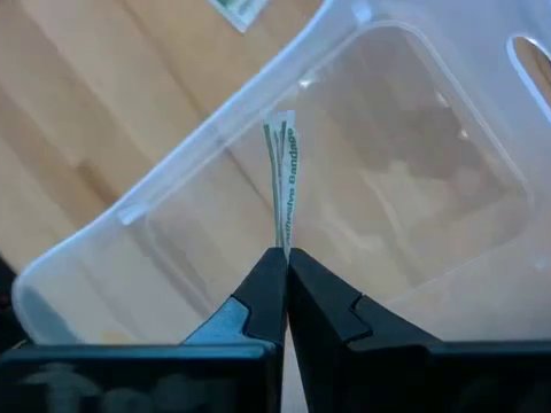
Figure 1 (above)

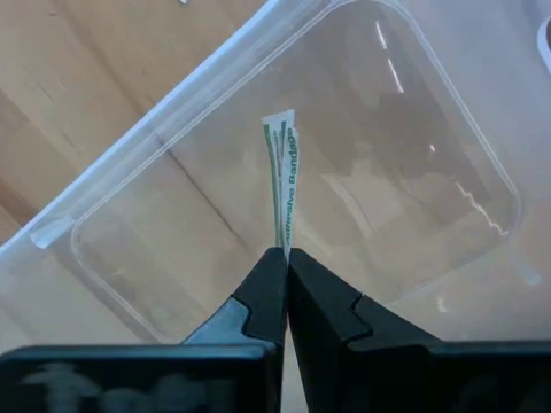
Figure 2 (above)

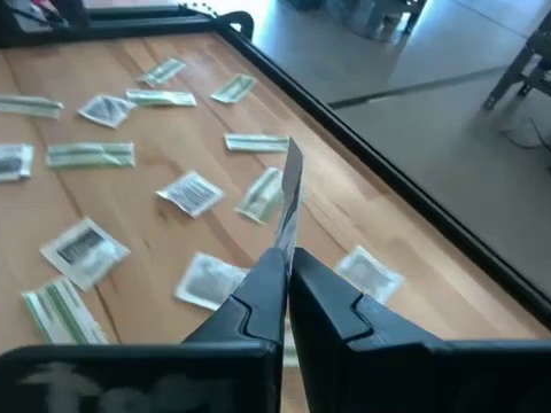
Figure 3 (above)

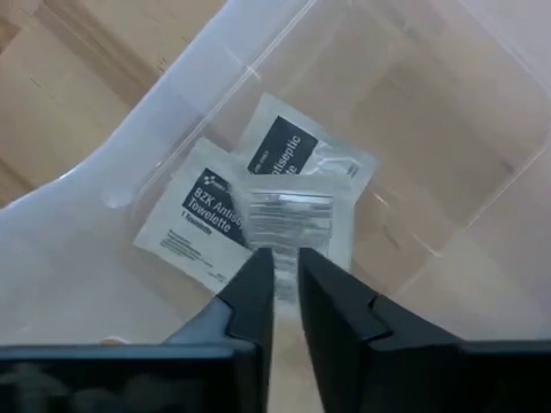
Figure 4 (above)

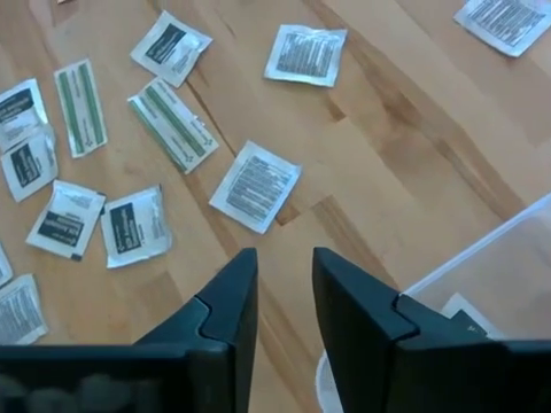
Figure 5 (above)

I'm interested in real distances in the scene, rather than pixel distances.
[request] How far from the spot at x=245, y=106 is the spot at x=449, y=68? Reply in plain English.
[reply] Straight-line distance, the spot at x=449, y=68 to the spot at x=245, y=106: 15.6cm.
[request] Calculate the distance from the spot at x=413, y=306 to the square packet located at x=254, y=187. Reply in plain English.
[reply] The 3D distance between the spot at x=413, y=306 and the square packet located at x=254, y=187 comes to 21.3cm.
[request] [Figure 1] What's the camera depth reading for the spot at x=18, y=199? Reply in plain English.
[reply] The spot at x=18, y=199 has a depth from the camera of 22.5cm.
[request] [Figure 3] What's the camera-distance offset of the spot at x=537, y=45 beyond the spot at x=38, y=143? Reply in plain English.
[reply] Behind the spot at x=38, y=143, at a greater camera distance, sits the spot at x=537, y=45, by 203.4cm.
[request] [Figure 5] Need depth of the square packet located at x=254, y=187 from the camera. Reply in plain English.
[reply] Relative to the camera, the square packet located at x=254, y=187 sits at a depth of 27.8cm.
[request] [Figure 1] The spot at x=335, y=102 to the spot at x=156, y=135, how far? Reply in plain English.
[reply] The Euclidean distance from the spot at x=335, y=102 to the spot at x=156, y=135 measures 9.2cm.
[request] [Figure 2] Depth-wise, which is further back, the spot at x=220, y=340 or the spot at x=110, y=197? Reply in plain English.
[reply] For the spot at x=220, y=340 versus the spot at x=110, y=197, the deeper object is the spot at x=110, y=197.
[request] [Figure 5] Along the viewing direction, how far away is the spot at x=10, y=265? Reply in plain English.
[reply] The distance between the lens and the spot at x=10, y=265 is 29.0cm.
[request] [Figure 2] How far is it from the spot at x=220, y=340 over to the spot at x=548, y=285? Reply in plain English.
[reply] The straight-line distance between the spot at x=220, y=340 and the spot at x=548, y=285 is 16.5cm.
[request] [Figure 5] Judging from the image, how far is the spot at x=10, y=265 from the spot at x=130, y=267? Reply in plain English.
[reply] The Euclidean distance from the spot at x=10, y=265 to the spot at x=130, y=267 measures 10.5cm.
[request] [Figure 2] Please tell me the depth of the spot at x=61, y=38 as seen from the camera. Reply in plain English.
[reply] The depth of the spot at x=61, y=38 is 13.5cm.
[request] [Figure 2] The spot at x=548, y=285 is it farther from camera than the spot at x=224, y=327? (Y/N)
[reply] Y
